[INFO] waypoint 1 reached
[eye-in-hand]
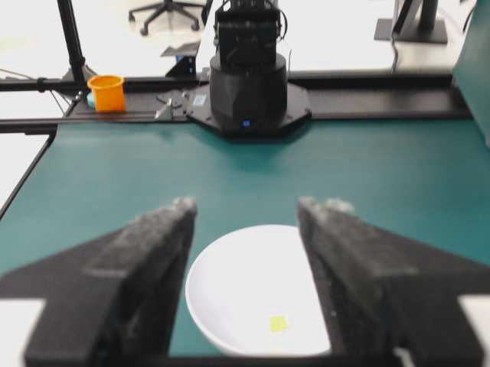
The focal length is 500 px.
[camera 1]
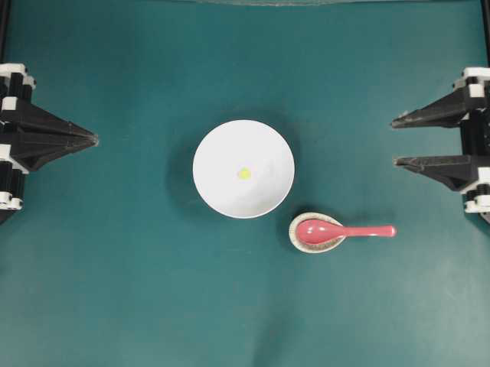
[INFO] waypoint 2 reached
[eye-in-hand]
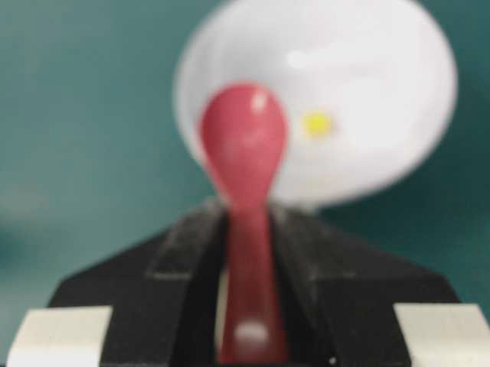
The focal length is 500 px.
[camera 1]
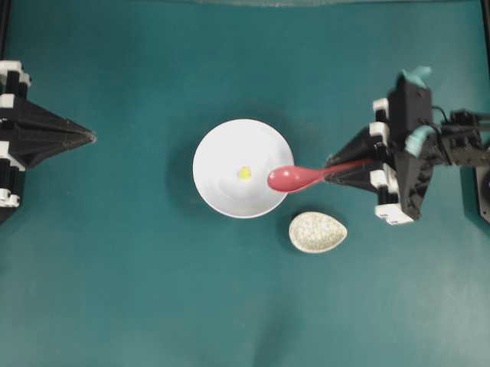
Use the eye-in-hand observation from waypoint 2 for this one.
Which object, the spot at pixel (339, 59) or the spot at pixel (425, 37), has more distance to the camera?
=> The spot at pixel (339, 59)
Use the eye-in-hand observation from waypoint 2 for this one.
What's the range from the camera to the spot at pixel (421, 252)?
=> Around 0.300 meters
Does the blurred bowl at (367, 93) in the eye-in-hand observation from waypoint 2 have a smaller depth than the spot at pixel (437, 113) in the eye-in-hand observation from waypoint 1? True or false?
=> True
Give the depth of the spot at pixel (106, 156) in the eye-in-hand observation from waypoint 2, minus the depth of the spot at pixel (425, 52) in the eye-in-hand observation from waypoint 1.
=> -0.742 meters
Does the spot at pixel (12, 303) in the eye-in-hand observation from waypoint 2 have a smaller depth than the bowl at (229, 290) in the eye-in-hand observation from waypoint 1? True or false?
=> True
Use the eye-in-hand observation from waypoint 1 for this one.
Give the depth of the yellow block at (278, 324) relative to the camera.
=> Around 0.445 meters
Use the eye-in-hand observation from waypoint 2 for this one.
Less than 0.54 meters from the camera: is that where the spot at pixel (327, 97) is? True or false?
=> True
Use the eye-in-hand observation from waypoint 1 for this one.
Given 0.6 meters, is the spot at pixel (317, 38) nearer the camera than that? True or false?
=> False
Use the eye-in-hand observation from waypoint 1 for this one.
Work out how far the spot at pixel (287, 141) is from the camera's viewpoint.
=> Around 0.757 meters
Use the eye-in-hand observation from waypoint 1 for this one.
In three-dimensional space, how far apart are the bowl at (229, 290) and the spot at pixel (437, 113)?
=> Around 0.544 meters
